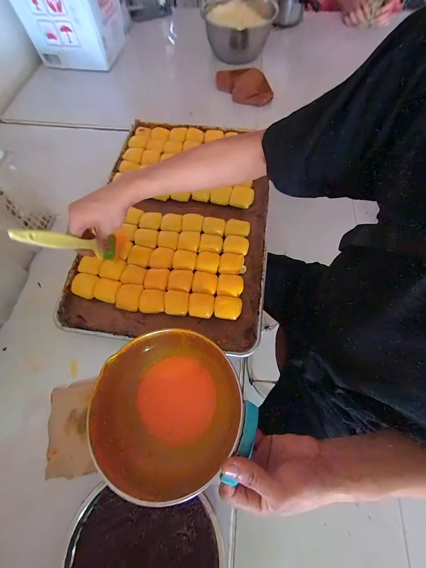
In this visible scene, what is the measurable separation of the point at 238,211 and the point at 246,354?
0.340 m

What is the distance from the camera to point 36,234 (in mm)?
298

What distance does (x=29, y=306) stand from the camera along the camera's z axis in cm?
47.4

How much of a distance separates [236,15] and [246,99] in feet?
1.154

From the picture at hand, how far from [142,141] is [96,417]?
65.3cm

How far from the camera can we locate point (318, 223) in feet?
1.565

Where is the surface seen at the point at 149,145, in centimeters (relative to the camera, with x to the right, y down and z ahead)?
(-17.3, -37.5, 61.1)

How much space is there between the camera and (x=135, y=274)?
18.67 inches

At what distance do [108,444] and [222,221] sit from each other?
1.462 ft

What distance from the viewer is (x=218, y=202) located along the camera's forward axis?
54.9 cm

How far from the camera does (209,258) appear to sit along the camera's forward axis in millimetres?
489

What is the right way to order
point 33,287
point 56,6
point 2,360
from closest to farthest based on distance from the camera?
point 2,360 → point 33,287 → point 56,6

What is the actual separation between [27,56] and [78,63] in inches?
6.23

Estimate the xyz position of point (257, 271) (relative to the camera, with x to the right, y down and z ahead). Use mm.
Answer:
(96, -28, 482)

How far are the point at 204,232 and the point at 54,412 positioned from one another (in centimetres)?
44.4

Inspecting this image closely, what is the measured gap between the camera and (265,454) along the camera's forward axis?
251mm

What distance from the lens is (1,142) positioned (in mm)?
595

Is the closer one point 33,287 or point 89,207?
point 89,207

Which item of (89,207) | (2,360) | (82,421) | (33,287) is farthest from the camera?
(33,287)

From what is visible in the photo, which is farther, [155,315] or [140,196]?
[155,315]

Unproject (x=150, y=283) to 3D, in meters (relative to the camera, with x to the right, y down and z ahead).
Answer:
(-0.129, 0.000, 0.466)

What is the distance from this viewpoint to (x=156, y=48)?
1.060 m
